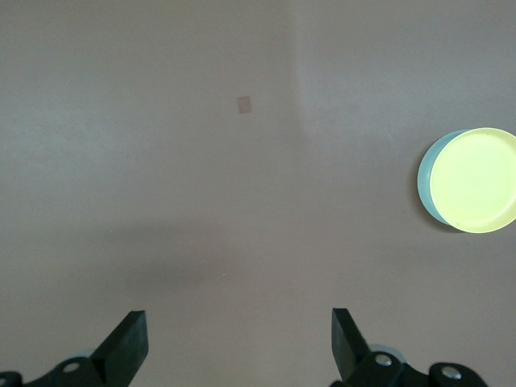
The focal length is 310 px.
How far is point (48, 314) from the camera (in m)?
0.606
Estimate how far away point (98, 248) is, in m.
0.591
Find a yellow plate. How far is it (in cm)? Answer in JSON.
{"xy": [473, 171], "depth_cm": 56.2}
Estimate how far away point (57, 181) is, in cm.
57.7
